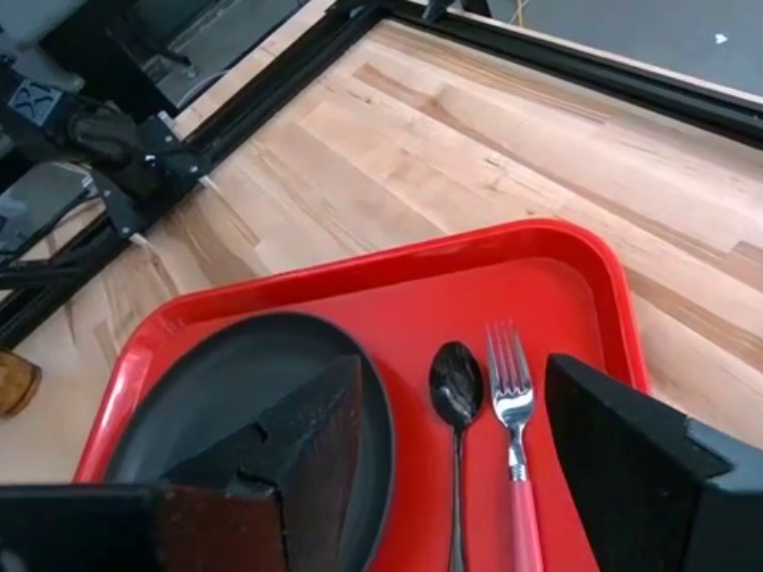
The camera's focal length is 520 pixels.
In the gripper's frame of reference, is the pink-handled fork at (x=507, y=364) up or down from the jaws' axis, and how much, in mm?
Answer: down: 118 millimetres
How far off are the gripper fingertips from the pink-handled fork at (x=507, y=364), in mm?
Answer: roughly 254 millimetres
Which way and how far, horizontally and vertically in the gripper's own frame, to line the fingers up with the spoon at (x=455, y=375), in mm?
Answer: right: 20 millimetres, then down: 123 millimetres
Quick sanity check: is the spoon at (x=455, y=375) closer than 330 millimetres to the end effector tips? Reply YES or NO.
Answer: YES
